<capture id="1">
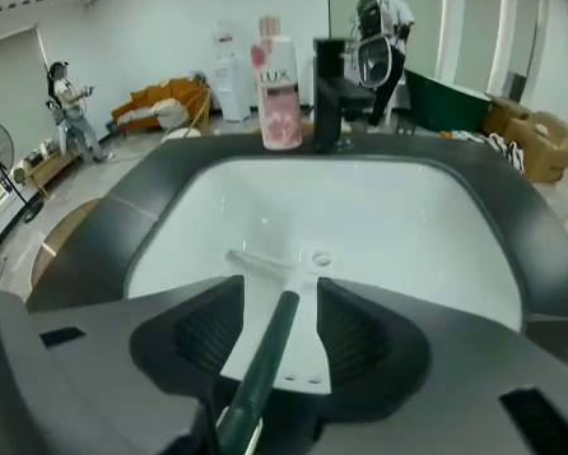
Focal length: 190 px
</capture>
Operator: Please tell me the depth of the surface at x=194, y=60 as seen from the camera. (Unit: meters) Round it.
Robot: 2.0 metres
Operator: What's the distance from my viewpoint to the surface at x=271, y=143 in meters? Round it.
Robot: 0.3 metres
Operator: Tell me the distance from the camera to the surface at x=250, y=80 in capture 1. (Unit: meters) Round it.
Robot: 2.1 metres
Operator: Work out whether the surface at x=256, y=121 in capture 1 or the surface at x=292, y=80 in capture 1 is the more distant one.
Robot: the surface at x=256, y=121 in capture 1
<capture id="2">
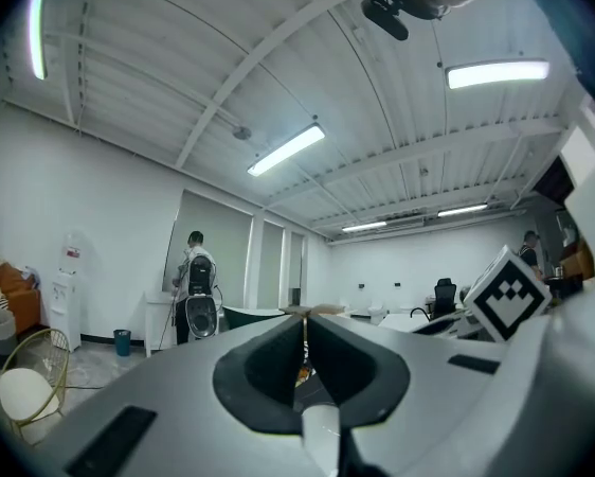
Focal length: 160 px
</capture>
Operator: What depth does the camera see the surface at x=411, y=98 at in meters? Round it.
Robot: 1.1 metres
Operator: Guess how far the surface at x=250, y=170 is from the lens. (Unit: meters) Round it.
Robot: 2.0 metres
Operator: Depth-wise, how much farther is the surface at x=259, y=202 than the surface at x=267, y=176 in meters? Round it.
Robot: 0.6 metres
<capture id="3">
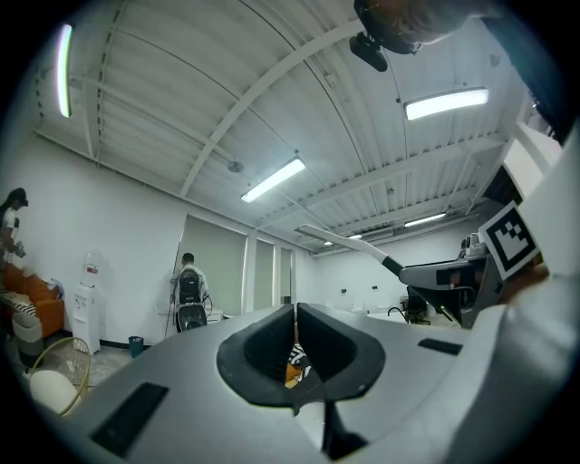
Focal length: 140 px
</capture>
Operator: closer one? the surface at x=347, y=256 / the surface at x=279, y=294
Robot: the surface at x=279, y=294
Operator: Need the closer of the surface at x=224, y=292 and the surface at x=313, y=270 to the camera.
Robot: the surface at x=224, y=292
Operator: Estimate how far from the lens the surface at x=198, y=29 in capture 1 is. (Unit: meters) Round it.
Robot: 1.6 metres
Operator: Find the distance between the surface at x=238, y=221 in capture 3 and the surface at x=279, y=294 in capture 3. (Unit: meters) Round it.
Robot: 2.3 metres
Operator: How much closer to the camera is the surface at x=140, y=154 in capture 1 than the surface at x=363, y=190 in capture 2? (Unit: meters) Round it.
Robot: 0.9 metres
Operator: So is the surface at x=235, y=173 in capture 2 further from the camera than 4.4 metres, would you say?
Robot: no
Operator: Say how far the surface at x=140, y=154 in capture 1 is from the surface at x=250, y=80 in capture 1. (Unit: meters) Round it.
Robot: 1.8 metres
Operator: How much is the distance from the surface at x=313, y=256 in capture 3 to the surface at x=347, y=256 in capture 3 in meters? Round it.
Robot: 1.3 metres
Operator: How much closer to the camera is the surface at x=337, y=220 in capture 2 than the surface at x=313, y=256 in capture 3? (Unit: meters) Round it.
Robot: 1.0 metres
